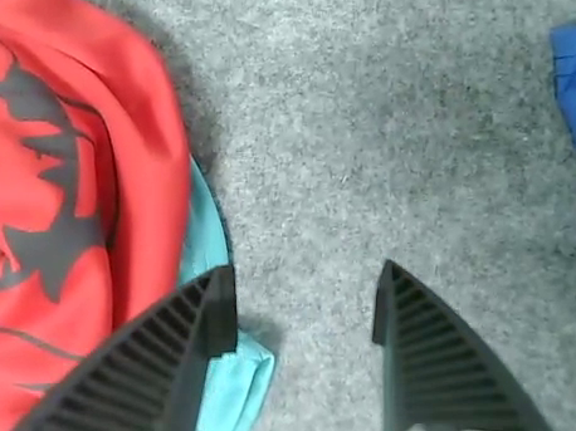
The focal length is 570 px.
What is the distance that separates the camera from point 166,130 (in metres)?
0.208

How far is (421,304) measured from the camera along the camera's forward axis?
0.377 ft

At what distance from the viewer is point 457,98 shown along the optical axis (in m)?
0.229

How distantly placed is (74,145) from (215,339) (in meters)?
0.102

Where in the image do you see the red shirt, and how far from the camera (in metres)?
(9, 170), 0.174 metres

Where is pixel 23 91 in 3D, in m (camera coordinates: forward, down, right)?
(0.187, -0.042, -0.089)

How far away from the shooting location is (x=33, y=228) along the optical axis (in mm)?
171

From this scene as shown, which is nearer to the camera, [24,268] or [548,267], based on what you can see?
[24,268]

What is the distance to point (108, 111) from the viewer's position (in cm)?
20.1

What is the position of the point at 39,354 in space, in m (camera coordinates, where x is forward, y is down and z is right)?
(0.187, 0.046, -0.081)

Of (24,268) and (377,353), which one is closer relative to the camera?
(24,268)

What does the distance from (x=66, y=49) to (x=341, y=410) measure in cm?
17.6

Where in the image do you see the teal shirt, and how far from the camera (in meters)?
(245, 377), 0.222 meters

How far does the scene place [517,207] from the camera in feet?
0.753

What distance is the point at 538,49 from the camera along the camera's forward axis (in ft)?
0.743

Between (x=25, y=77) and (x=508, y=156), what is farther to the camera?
(x=508, y=156)

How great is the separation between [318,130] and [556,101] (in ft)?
0.309

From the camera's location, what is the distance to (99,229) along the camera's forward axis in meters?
0.188
